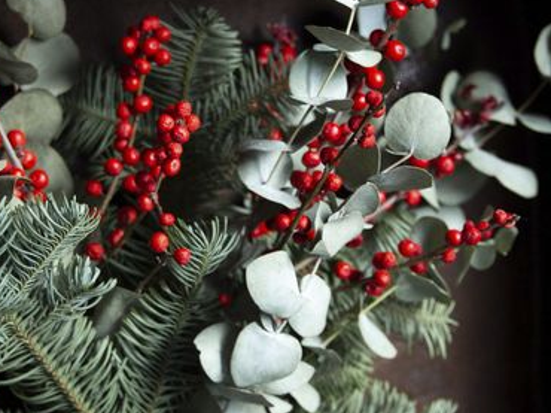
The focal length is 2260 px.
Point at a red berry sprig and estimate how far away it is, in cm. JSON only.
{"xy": [134, 157], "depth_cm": 103.4}
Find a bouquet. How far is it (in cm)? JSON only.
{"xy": [188, 284], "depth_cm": 101.5}
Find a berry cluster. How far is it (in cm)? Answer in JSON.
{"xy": [367, 103], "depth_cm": 98.3}
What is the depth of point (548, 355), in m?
1.215
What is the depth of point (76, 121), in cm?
108.1
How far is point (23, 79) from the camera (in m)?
1.060
